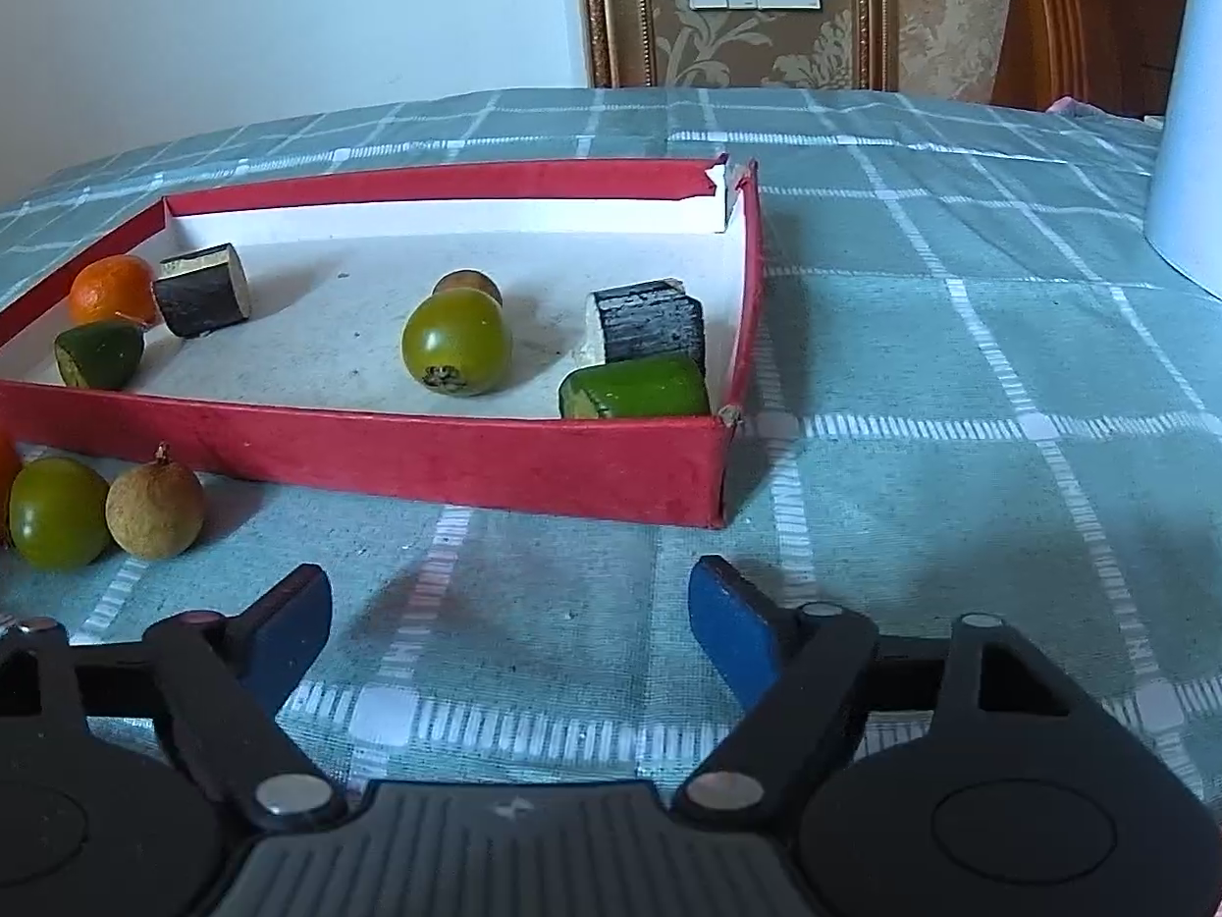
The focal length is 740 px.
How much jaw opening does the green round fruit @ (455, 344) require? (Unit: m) roughly 0.034 meters
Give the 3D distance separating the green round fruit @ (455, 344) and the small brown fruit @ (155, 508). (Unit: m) roughly 0.100 meters
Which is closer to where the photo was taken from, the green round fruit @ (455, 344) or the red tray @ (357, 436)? the red tray
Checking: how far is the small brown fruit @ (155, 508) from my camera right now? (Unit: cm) roughly 17.9 centimeters
